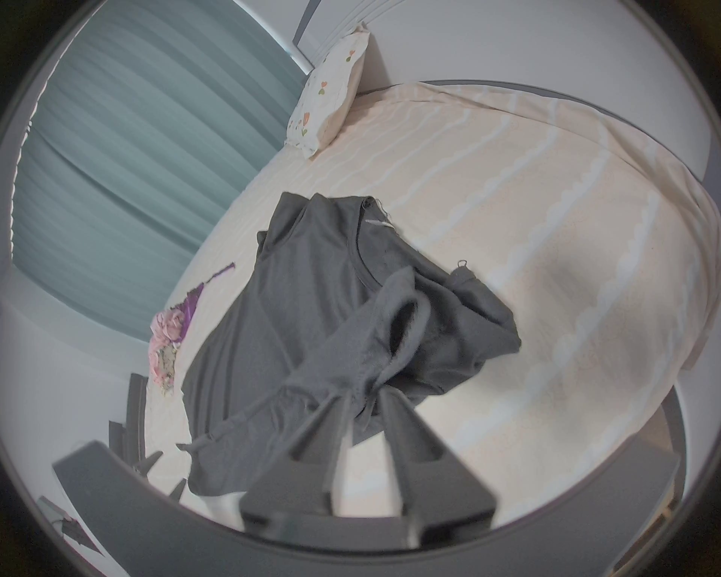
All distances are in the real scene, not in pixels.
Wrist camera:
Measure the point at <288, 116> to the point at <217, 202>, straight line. 83.7 cm
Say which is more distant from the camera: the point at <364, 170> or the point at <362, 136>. the point at <362, 136>
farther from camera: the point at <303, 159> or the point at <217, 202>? the point at <217, 202>
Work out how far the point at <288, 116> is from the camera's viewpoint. 106.4 cm
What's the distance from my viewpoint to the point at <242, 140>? 102.1 cm
